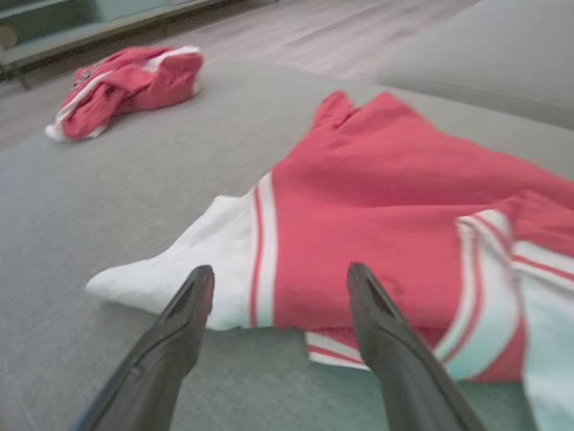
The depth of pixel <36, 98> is 61.2 inches.
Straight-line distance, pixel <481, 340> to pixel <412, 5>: 110.3 inches.
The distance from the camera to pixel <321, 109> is 11.6 inches.
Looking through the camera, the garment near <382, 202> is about 7.9 inches away.
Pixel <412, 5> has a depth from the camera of 93.8 inches.
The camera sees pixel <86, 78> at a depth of 16.2 inches.
